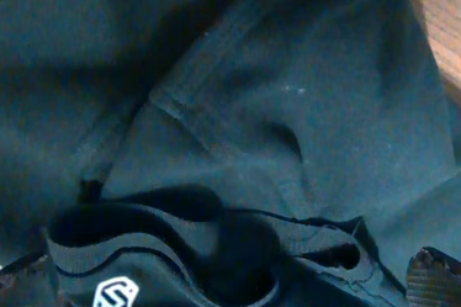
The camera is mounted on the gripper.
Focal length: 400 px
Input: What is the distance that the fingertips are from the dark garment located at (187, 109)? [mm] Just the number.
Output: 75
